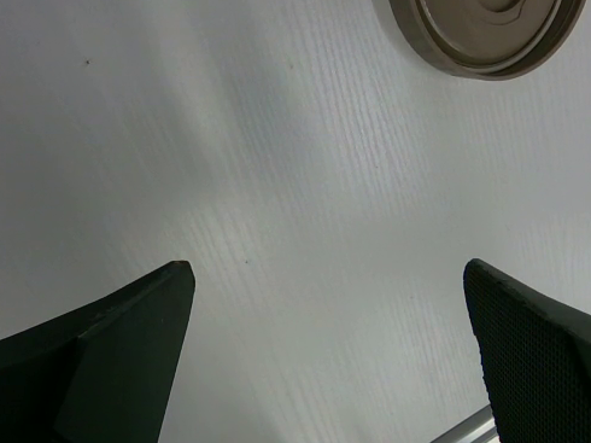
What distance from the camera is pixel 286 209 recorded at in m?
0.236

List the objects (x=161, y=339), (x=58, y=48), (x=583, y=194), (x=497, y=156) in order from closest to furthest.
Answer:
(x=161, y=339) < (x=58, y=48) < (x=497, y=156) < (x=583, y=194)

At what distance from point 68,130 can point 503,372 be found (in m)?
0.180

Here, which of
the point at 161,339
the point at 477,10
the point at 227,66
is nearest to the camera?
the point at 161,339

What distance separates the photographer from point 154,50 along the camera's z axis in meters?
0.195

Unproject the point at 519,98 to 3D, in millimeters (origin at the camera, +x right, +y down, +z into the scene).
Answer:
(130, -71, 264)

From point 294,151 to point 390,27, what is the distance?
7.7cm

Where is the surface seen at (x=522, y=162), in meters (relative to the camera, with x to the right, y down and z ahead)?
(0.139, -0.036, 0.279)

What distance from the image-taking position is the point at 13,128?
18.7cm

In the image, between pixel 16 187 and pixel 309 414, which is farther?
pixel 309 414

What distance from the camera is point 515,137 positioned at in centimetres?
27.2

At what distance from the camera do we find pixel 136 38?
0.629 feet

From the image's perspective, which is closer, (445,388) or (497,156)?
(497,156)

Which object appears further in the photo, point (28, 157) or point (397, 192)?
point (397, 192)

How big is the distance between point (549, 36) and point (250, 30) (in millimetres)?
165

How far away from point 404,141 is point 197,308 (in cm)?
13.7

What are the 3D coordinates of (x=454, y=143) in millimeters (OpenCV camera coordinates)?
(89, -44, 258)

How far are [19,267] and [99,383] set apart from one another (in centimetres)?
13.4

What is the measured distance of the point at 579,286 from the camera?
0.332 m

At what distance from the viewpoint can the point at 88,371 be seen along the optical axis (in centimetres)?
9.0

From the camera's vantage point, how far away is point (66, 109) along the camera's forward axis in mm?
191

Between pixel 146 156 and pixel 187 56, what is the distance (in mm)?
46

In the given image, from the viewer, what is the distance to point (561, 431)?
84 mm
